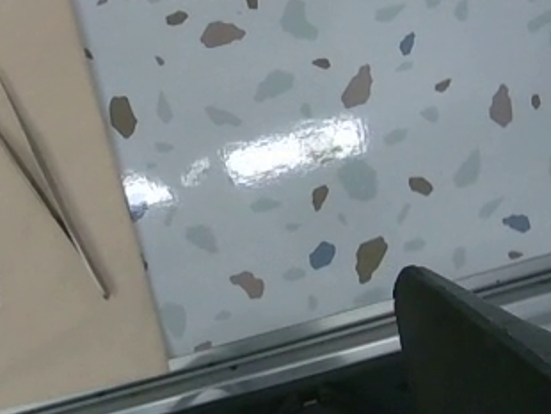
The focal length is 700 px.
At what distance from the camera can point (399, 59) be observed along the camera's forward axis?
350 millimetres

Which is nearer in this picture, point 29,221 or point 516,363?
point 516,363

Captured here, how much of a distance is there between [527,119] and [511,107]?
0.01 metres

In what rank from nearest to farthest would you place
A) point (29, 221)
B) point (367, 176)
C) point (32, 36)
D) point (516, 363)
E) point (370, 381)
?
1. point (516, 363)
2. point (32, 36)
3. point (29, 221)
4. point (367, 176)
5. point (370, 381)

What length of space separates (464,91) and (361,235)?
0.09 m

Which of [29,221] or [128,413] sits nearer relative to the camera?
[29,221]

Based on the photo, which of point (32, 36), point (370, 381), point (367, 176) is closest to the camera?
point (32, 36)

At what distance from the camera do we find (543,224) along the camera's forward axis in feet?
1.27

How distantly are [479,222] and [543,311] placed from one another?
0.215 ft

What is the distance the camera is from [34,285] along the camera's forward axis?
345mm

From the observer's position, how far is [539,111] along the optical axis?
36.9 centimetres

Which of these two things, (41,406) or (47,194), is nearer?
(47,194)

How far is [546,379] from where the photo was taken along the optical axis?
3.55 inches

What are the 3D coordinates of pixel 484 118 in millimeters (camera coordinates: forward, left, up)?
(365, -104, 45)

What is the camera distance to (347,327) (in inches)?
15.15

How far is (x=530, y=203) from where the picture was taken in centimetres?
38.2

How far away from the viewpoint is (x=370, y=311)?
1.260 ft

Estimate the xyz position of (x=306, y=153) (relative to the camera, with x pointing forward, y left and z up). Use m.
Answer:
(0.355, -0.015, 0.027)

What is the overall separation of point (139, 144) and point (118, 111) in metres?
0.02

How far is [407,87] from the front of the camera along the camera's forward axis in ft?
1.16

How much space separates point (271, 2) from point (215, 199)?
0.10 metres

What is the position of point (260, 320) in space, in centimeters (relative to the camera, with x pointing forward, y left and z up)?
(37.5, 0.9, -6.1)

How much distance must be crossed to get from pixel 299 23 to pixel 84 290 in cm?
17.0
